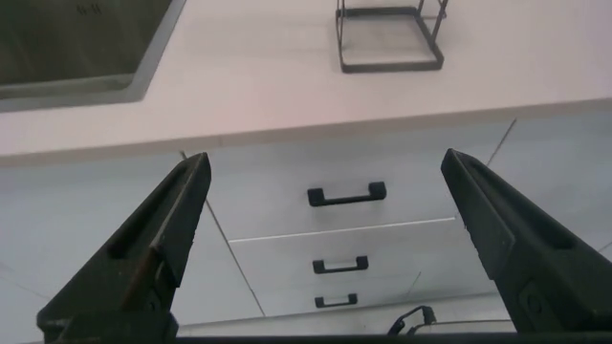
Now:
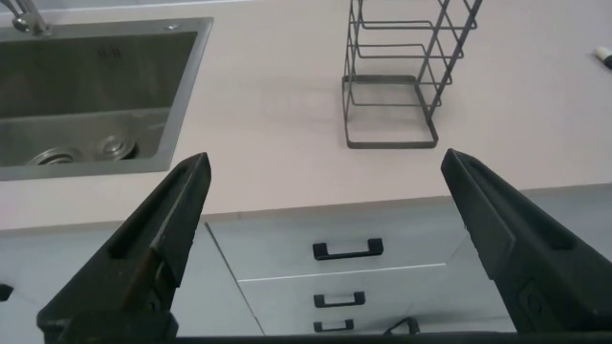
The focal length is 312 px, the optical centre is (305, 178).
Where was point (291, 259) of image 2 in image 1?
[285, 209]
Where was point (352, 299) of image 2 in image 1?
[354, 264]
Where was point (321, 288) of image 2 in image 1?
[320, 250]
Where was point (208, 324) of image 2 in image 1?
[203, 299]
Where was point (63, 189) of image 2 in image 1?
[25, 119]
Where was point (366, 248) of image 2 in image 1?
[367, 193]
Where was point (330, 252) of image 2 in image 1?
[327, 197]
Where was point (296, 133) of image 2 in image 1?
[286, 60]
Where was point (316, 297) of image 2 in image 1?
[314, 263]
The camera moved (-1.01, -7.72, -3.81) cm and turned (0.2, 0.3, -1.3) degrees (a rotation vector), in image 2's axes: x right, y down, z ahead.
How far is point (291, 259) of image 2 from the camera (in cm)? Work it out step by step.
Match in image 1: (285, 209)
Lens distortion: small
Without the rotation = (285, 209) rotated by (-0.2, -0.3, 1.3) degrees = (283, 210)
Disparity in y = 210 − 259 = -49 px
Pixels from centre = 210 − 178 = 32 px
Depth = (focal length × move down − pixels from centre × move ahead) / disparity = (312 × (-7.72) − 32 × (-3.81)) / (-49) = (-2408.64 − (-121.92)) / (-49) = -2286.72 / (-49) = 46.7 cm
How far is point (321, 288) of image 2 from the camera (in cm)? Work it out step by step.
Match in image 1: (320, 250)
Lens distortion: small
Without the rotation = (320, 250) rotated by (-0.2, -0.3, 1.3) degrees = (317, 251)
Disparity in y = 251 − 288 = -37 px
Pixels from centre = 251 − 178 = 73 px
Depth = (focal length × move down − pixels from centre × move ahead) / disparity = (312 × (-7.72) − 73 × (-3.81)) / (-37) = (-2408.64 − (-278.13)) / (-37) = -2130.51 / (-37) = 57.6 cm
